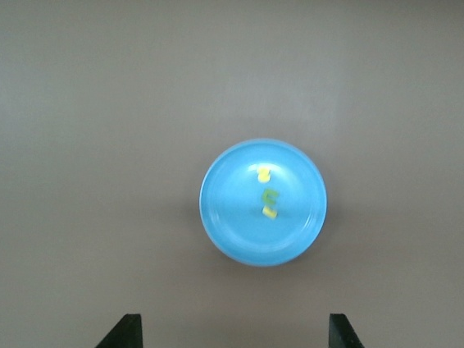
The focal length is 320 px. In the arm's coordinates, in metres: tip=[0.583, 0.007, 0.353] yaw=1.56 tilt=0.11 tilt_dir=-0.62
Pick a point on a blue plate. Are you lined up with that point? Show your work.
Blue plate: pixel (264, 194)
Where the gripper would land: (263, 200)
Error right in the image ≈ 0.001 m
Error up in the image ≈ 0.009 m
Image right, in the arm's axes = (cos(yaw), sin(yaw)) = (cos(1.56), sin(1.56)) = (0.011, 1.000)
Image up, in the arm's axes = (-sin(yaw), cos(yaw)) = (-1.000, 0.011)
Move = error right × image right + error up × image up = 0.001 × (0.011, 1.000) + 0.009 × (-1.000, 0.011) = (-0.009, 0.001) m
Goal = tip + move = (0.583, 0.007) + (-0.009, 0.001) = (0.574, 0.008) m
Distance to move = √((-0.009)² + 0.001²) = 0.009 m
Lined up (within 0.02 m)? 0.009 < 0.02, so yes
